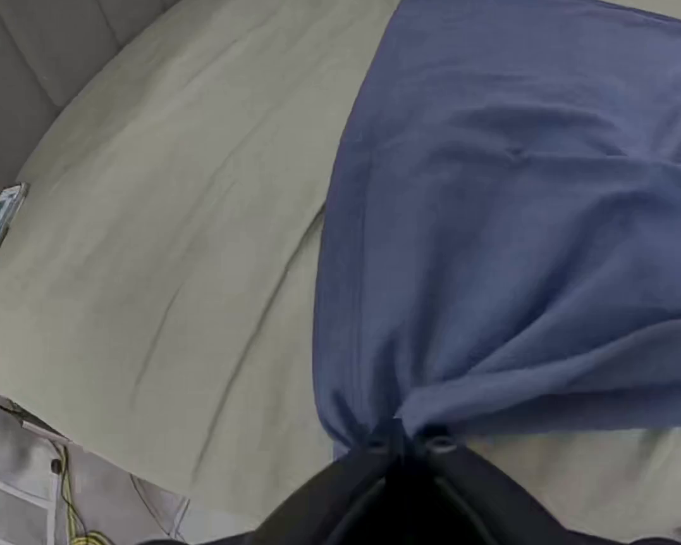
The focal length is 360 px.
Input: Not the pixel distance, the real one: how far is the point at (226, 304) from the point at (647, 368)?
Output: Approx. 19.0 centimetres.
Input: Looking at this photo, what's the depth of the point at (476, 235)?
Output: Approx. 14.9 centimetres.
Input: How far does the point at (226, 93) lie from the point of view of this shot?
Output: Approx. 26.7 centimetres.
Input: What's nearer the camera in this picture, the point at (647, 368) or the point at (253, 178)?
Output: The point at (647, 368).
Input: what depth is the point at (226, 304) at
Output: Approx. 16.8 centimetres.
